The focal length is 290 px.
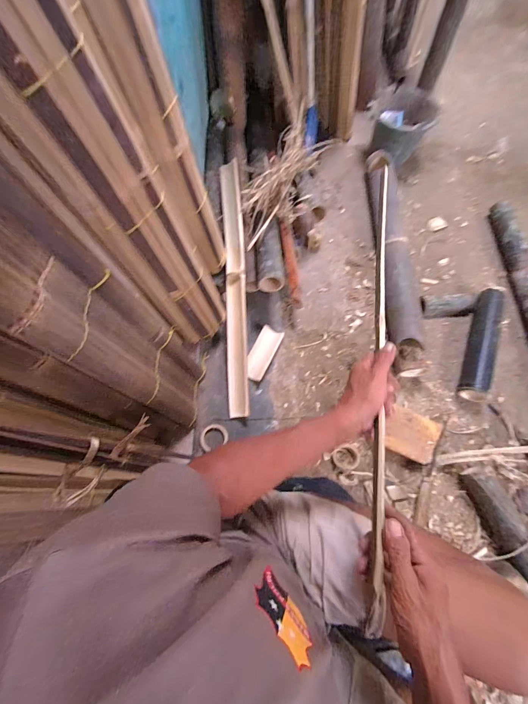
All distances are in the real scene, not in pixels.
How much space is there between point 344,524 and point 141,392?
408 millimetres

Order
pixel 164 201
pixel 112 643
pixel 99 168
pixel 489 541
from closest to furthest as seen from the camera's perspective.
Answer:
pixel 112 643
pixel 99 168
pixel 164 201
pixel 489 541

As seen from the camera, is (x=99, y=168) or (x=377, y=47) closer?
(x=99, y=168)

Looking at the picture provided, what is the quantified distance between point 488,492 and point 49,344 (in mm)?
925

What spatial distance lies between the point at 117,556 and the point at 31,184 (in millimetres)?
421

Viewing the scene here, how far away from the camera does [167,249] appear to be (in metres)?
0.523

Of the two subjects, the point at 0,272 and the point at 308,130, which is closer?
the point at 0,272

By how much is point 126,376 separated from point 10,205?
0.878 ft

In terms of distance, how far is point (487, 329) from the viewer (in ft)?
2.736

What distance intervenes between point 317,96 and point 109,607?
141.5 centimetres

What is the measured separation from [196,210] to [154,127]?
6.55 inches

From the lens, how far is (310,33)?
2.792 feet

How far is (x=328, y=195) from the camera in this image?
1.053 meters

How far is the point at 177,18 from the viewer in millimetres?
596

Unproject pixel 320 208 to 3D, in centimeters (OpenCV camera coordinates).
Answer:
(16.7, -42.7, 85.7)

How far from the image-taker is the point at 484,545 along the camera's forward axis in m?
0.678

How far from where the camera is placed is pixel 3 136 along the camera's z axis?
1.025 feet

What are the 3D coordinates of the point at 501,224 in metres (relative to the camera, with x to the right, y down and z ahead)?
(0.830, -0.444, 1.005)

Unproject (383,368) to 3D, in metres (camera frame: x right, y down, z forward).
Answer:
(0.168, 0.023, 0.407)

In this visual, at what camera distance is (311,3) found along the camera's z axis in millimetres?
804

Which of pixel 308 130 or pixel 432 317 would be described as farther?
pixel 308 130

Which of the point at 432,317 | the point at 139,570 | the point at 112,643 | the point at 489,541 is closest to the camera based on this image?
the point at 112,643

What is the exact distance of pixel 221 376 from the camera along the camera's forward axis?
79.2cm
